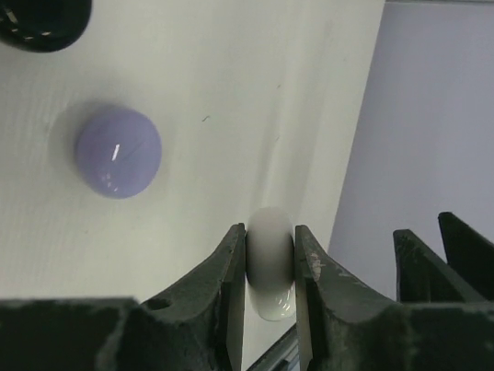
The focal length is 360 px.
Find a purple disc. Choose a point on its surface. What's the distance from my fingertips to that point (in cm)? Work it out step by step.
Where the fingertips would meet: pixel (270, 231), depth ≈ 14.9 cm
Purple disc: pixel (118, 144), depth ≈ 18.0 cm
Ahead = object depth - fingertip depth = 18.0 - 14.9 = 3.1 cm
Right of the fingertips ≈ -7.7 cm
Down from the fingertips ≈ -4.0 cm
Distance = √(ahead² + right² + down²) = √(3.1² + (-7.7)² + (-4.0)²) = 9.2 cm
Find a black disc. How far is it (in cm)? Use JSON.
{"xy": [34, 6], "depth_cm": 13.2}
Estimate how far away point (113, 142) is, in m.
0.18
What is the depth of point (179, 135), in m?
0.25
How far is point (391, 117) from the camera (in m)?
0.76
